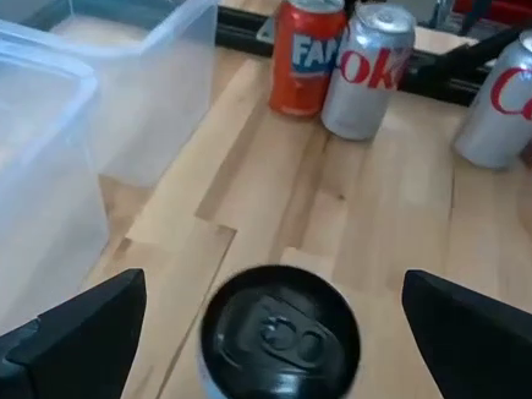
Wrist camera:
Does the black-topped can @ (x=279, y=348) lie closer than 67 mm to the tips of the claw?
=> Yes
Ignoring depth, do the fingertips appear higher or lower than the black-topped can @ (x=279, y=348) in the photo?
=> Higher
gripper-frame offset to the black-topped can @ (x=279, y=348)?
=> 2 mm right / 27 mm down / 8 mm forward
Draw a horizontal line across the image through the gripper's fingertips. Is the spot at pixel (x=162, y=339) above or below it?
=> Below
